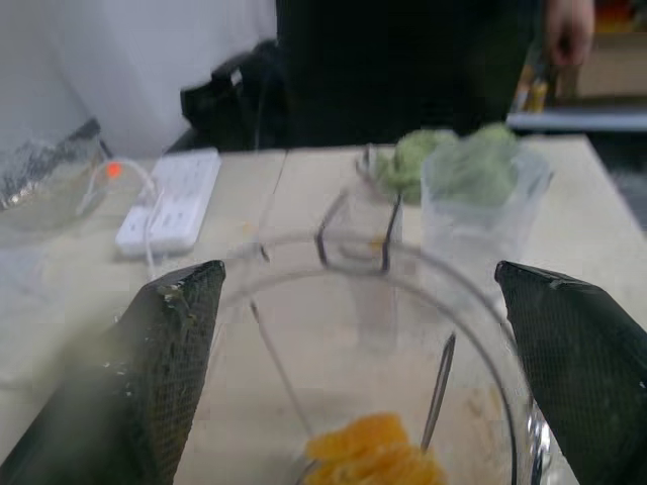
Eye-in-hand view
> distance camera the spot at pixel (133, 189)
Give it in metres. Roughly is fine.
0.50 metres
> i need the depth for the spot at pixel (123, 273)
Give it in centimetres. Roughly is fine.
43 centimetres
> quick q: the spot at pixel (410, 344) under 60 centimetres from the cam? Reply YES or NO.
YES
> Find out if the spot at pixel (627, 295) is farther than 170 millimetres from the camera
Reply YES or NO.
YES
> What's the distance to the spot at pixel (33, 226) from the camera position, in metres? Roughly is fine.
0.48 metres
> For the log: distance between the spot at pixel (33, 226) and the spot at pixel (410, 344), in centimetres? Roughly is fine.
46 centimetres
